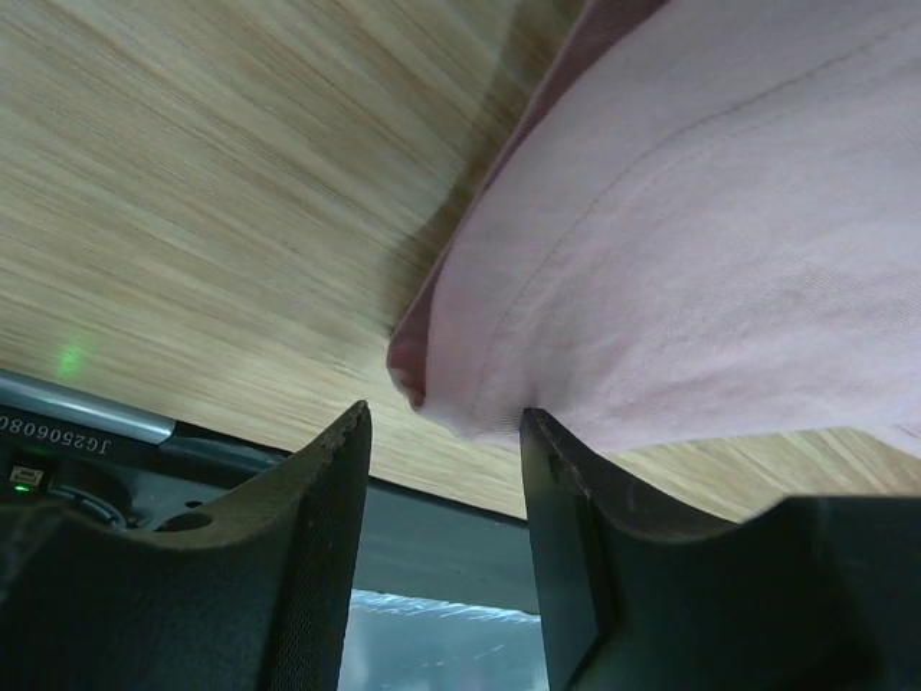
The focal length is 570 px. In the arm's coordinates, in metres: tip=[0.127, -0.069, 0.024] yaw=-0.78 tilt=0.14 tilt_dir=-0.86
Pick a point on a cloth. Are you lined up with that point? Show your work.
Cloth: at (682, 258)
Where the gripper would land: (448, 414)
Gap right in the image: about 0.048 m
Gap up in the image: about 0.049 m
Image right, in the arm's axes = (cos(yaw), sin(yaw)) = (cos(-0.78), sin(-0.78)) = (0.711, -0.703)
Image up, in the arm's axes = (-sin(yaw), cos(yaw)) = (0.703, 0.711)
Move = gap right * image right + gap up * image up = 0.048 * (0.711, -0.703) + 0.049 * (0.703, 0.711) = (0.069, 0.001) m
Target = tip + move = (0.127, -0.069) + (0.069, 0.001) = (0.196, -0.068) m
Length of the move = sqrt(0.069^2 + 0.001^2) = 0.069 m
Lined up (within 0.02 m)? 0.069 >= 0.02, so no
